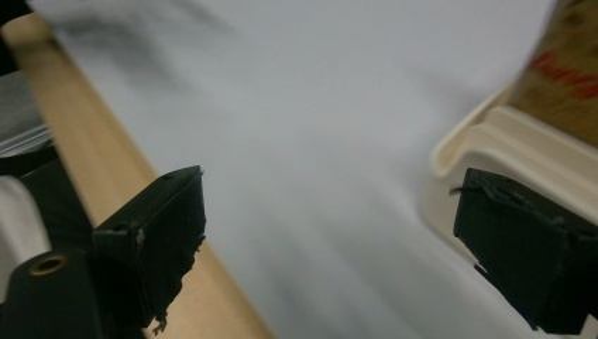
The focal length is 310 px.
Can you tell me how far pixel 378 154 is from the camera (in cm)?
23.3

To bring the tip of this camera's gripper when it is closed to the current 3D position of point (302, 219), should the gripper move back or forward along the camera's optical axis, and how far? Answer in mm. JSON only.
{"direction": "forward", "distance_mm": 93}

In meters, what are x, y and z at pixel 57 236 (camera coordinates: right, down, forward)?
(-0.200, 0.055, 0.252)

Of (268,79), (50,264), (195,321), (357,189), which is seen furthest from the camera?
(268,79)

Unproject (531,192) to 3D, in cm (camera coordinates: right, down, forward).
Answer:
(5.8, 0.6, 7.5)

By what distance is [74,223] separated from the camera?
262mm

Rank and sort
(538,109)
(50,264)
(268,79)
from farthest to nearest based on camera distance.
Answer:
1. (268,79)
2. (538,109)
3. (50,264)

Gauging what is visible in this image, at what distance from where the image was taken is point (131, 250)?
0.060 meters

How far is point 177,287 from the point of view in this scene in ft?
0.246

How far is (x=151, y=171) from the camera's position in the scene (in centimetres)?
25.3

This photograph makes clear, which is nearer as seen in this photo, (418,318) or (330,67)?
(418,318)

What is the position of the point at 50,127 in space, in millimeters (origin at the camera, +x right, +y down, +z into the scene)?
(-243, -42, 298)

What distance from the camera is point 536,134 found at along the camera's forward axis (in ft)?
0.516

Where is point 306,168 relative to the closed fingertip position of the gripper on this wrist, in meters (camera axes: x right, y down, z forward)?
(-0.002, -0.009, 0.117)

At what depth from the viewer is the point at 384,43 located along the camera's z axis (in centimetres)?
31.7

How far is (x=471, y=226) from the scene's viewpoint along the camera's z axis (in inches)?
3.40

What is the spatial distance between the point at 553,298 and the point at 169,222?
8.6 cm

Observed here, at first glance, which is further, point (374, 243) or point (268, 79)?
point (268, 79)

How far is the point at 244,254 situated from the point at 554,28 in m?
0.197

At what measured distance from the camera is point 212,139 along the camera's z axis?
25.0 centimetres

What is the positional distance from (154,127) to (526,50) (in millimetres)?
360

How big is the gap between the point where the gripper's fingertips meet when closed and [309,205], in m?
0.100

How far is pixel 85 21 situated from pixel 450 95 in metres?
0.424

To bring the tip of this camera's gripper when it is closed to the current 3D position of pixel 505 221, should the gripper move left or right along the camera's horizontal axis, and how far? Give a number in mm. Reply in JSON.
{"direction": "right", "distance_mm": 42}

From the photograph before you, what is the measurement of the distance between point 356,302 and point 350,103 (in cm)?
16.3

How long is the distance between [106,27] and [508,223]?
43.9 centimetres

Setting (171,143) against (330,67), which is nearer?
(171,143)
